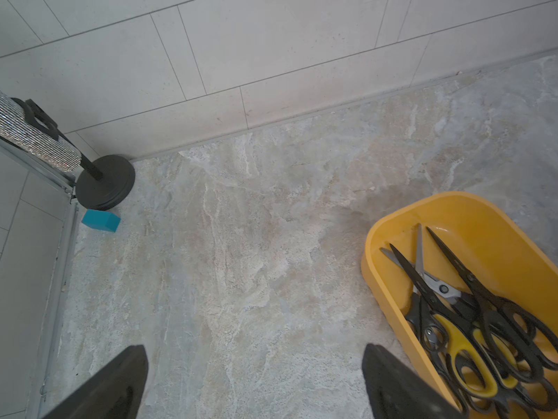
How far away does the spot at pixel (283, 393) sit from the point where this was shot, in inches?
10.7 inches.
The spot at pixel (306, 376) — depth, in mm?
279 millimetres.
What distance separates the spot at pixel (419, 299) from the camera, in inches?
12.0 inches.
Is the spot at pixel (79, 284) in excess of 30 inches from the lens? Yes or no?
No.
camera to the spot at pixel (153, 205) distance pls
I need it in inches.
15.6 inches.
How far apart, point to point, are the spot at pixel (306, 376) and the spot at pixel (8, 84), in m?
0.568 metres.
